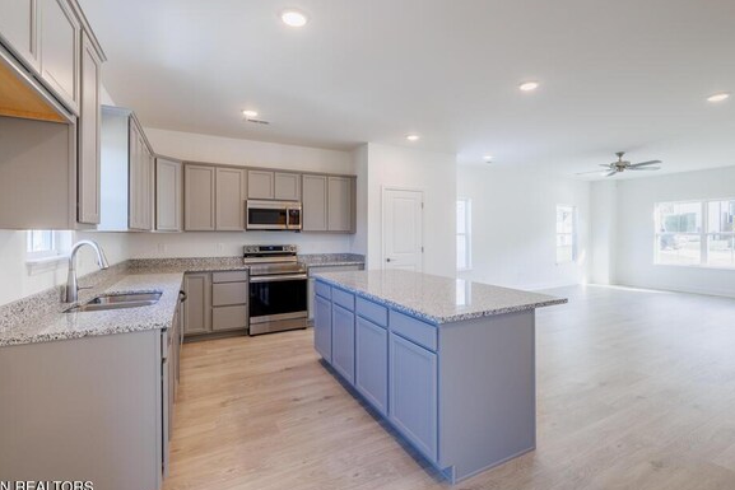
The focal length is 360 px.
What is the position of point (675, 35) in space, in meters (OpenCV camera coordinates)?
(2.06, -1.41, 2.27)

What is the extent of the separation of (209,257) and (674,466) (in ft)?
16.4

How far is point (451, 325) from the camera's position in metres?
1.85

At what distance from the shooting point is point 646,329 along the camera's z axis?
15.3 feet

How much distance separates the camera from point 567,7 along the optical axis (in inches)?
79.4

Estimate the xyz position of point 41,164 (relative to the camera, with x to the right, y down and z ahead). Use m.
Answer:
(-1.41, -0.35, 1.61)

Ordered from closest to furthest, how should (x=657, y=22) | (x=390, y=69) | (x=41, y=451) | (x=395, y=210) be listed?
(x=41, y=451)
(x=657, y=22)
(x=390, y=69)
(x=395, y=210)

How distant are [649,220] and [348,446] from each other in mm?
9089

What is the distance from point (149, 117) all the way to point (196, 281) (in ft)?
6.50

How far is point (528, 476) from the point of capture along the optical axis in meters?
1.93

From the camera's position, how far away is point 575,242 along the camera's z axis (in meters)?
8.75

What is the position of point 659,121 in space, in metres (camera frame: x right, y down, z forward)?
(3.45, -1.46, 4.03)

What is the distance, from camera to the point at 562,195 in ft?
27.6

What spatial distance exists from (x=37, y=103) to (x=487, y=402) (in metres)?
2.48

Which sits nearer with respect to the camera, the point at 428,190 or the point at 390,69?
the point at 390,69

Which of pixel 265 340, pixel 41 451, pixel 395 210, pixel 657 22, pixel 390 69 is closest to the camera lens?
pixel 41 451

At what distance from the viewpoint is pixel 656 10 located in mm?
2020

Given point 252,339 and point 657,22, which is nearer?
point 657,22

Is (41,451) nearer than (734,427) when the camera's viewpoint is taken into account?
Yes

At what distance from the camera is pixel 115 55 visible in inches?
107

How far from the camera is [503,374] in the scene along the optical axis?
6.63ft

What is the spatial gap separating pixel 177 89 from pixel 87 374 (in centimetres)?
271

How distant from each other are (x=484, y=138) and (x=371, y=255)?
2304 mm
